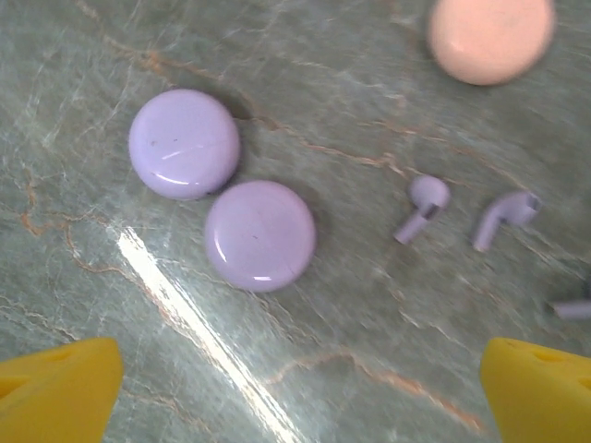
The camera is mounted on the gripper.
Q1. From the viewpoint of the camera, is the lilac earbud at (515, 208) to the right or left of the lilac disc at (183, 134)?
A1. Right

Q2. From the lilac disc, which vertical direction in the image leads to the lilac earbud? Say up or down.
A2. Down

